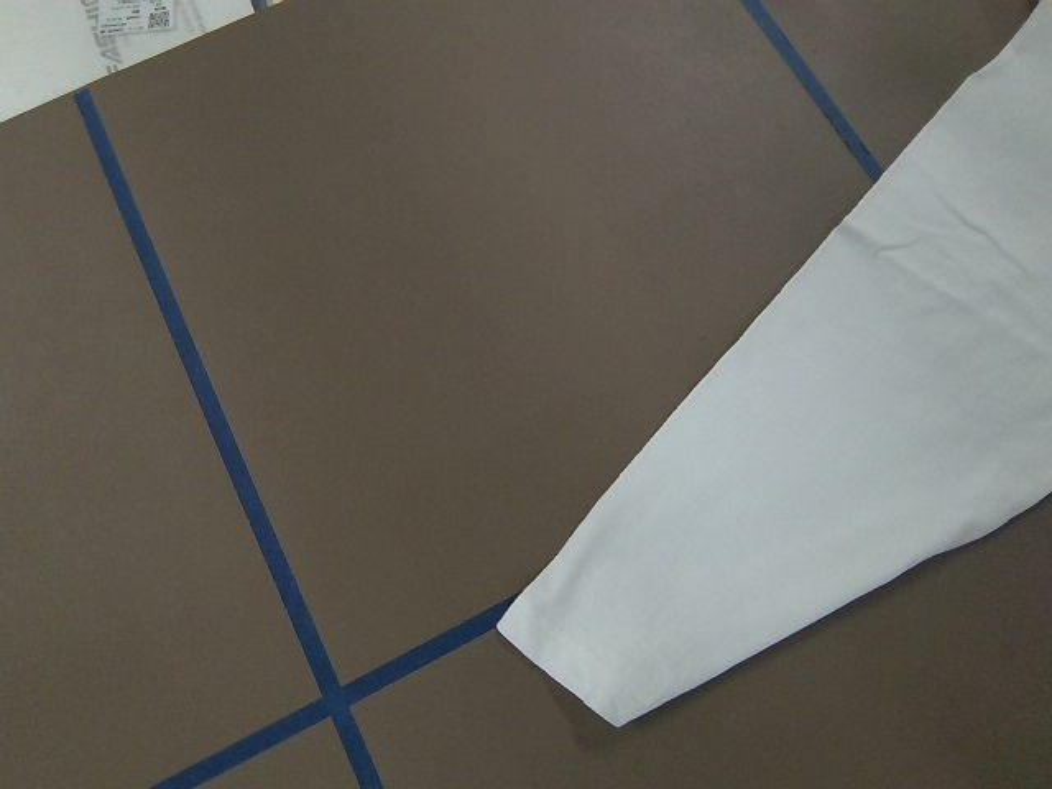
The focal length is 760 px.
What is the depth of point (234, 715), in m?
0.376
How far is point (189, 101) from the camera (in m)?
0.468
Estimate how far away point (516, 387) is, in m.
0.419
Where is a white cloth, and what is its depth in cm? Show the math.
Position in the image: (867, 434)
Edges: (767, 309), (1006, 520)
Apparent span = √((1006 − 767)² + (520 − 309)²) = 319 px
Real span ≈ 16.4 cm
Depth = focal length × real span / apparent span = 760 × 16.4 / 319 = 39.1 cm
